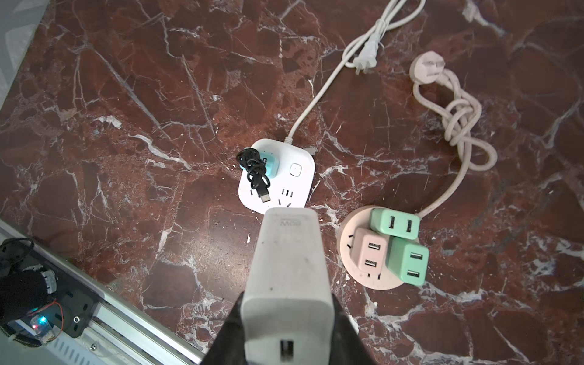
**How much deeper does the strip @ column 304, row 186 sit in the image than the charger @ column 286, row 284, in millimeters? Answer in a sentence.**
Seen from the camera, the strip @ column 304, row 186 lies further off than the charger @ column 286, row 284 by about 213 mm.

**What is the depth value of the teal adapter @ column 271, row 162, in millimeters? Answer in a sentence.**
The distance from the camera to the teal adapter @ column 271, row 162 is 245 mm.

**Which one is deeper in the image, pixel column 276, row 345 or pixel column 165, row 244? Answer in a sentence.**
In terms of distance to the camera, between pixel column 165, row 244 and pixel column 276, row 345 the larger belongs to pixel column 165, row 244.

**How much distance separates the camera from pixel column 201, row 145, in millimeters? Answer in a sentence.**
Measured from the camera, pixel column 201, row 145 is 333 mm away.

**please estimate depth for pixel column 86, row 243
Give it in millimeters. Answer in a sentence.**
The range from the camera to pixel column 86, row 243 is 350 mm.

**500 mm: is pixel column 506, row 338 farther than that from the camera?**
no

